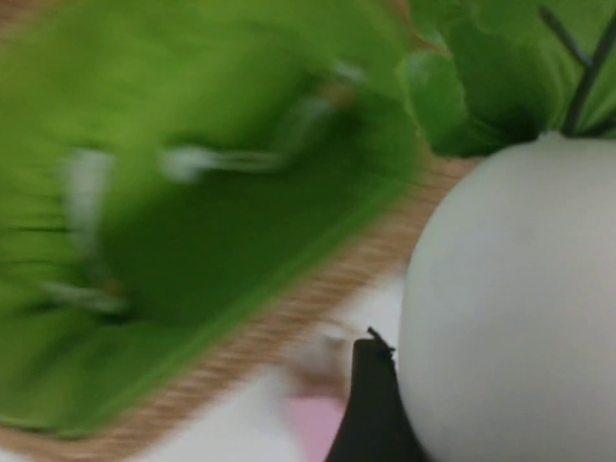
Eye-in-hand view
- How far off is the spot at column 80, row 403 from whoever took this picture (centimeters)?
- Around 24.8 centimeters
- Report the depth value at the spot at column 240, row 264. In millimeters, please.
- Around 325 millimeters
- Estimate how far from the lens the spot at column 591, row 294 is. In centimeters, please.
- Around 7.8 centimeters
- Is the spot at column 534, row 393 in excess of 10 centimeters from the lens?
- No
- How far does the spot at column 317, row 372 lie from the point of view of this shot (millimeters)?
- Around 343 millimeters
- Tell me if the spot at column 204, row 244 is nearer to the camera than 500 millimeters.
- Yes
